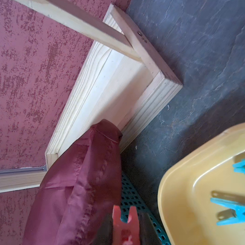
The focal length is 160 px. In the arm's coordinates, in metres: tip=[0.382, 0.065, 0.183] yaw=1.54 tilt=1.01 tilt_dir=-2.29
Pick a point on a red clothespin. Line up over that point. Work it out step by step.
Red clothespin: pixel (125, 237)
Going straight down, the gripper lands at: (226, 185)
Error right in the picture ≈ 0.017 m, ignoring height (the point only appears left of the landing spot because of the viewpoint)
Error up in the picture ≈ 0.003 m
Picture right, in the arm's axes = (cos(yaw), sin(yaw)) = (cos(1.54), sin(1.54)) = (0.031, 1.000)
Picture up, in the arm's axes = (-sin(yaw), cos(yaw)) = (-1.000, 0.031)
Move = error right · picture right + error up · picture up = 0.017 · (0.031, 1.000) + 0.003 · (-1.000, 0.031) = (-0.002, 0.017) m
Goal = tip + move = (0.382, 0.065) + (-0.002, 0.017) = (0.380, 0.082) m
Distance to move = √((-0.002)² + 0.017²) = 0.017 m
Lined up before moving (within 0.02 m)? 0.017 < 0.02, so yes
